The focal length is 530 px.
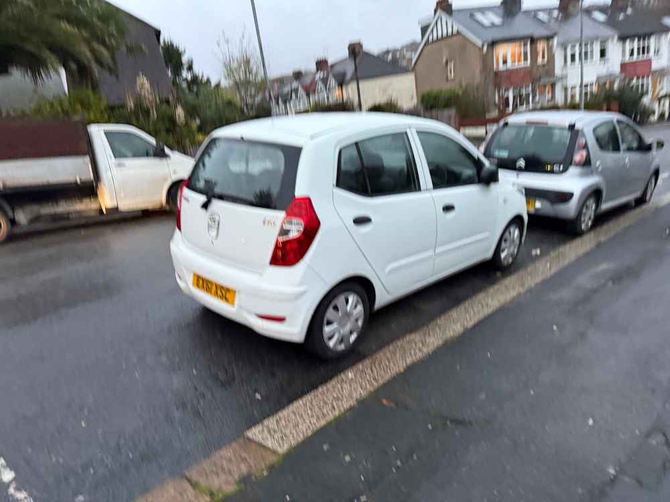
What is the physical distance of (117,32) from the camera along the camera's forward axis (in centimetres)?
1491

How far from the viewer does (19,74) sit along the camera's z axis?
54.9 feet

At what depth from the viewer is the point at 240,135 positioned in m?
4.02

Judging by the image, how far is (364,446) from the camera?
3.06 meters

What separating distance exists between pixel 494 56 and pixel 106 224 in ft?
115

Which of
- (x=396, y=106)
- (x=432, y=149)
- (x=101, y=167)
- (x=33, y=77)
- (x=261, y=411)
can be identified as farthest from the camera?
(x=396, y=106)

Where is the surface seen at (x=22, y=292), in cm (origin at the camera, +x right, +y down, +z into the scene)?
(-339, 45, 571)

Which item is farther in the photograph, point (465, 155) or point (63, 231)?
point (63, 231)

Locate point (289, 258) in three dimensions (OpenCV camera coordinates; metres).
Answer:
(-0.30, 0.05, 3.55)

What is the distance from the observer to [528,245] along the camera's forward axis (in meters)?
6.82

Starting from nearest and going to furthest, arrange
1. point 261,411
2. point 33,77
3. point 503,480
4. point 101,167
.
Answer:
point 503,480 < point 261,411 < point 101,167 < point 33,77

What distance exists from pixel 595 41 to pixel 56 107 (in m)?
41.3

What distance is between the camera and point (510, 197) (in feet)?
18.1

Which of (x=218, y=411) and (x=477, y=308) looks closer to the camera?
(x=218, y=411)

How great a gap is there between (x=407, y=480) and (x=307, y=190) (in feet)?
6.24

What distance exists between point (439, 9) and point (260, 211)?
42.1 metres

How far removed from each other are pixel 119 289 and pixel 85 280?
2.30 ft

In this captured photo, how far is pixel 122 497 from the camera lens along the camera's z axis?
2.71m

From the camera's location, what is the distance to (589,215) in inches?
284

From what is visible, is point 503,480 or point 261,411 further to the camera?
point 261,411

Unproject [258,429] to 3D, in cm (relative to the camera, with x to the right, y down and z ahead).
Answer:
(-46, 109, 320)

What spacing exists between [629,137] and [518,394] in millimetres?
5977

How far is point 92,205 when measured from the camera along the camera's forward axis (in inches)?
343
